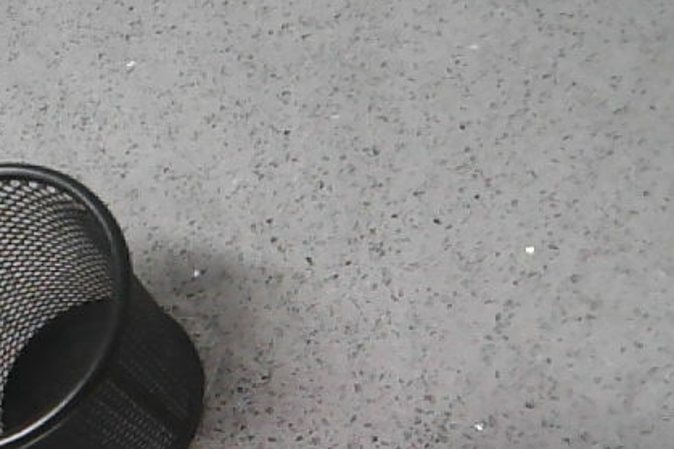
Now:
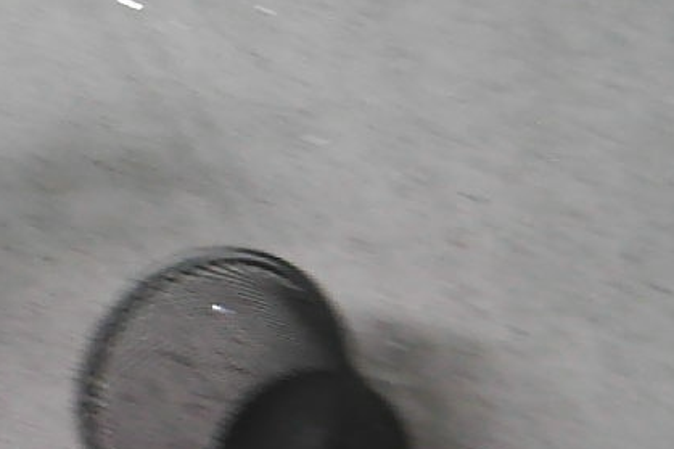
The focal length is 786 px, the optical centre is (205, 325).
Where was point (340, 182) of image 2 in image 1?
[143, 107]
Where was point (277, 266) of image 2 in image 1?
[63, 184]
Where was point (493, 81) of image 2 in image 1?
[292, 13]
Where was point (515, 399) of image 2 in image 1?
[301, 325]
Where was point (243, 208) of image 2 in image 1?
[43, 129]
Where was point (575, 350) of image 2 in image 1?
[355, 278]
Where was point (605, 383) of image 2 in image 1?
[380, 309]
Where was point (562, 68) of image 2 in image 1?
[356, 5]
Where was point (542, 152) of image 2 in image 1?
[335, 87]
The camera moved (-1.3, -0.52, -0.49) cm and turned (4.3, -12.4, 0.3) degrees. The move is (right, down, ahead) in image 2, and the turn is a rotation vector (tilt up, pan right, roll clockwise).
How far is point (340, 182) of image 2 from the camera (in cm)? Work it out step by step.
In image 1: (143, 107)
Lens distortion: small
Without the rotation = (143, 107) rotated by (-4.3, 12.4, -0.3) degrees = (313, 168)
Shift in x = 313 - 340 = -27 px
Pixels from centre = 313 - 205 = 108 px
Depth = (focal length × move right - pixels from centre × move ahead) / shift = (786 × (-1.3) - 108 × (-0.49)) / (-27) = (-1021.8 - (-52.92)) / (-27) = -968.88 / (-27) = 35.9 cm
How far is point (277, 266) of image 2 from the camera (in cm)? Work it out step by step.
In image 1: (63, 184)
Lens distortion: small
Without the rotation = (63, 184) rotated by (-4.3, 12.4, -0.3) degrees = (235, 246)
Shift in x = 235 - 277 = -42 px
Pixels from centre = 235 - 205 = 30 px
Depth = (focal length × move right - pixels from centre × move ahead) / shift = (786 × (-1.3) - 30 × (-0.49)) / (-42) = (-1021.8 - (-14.7)) / (-42) = -1007.1 / (-42) = 24.0 cm
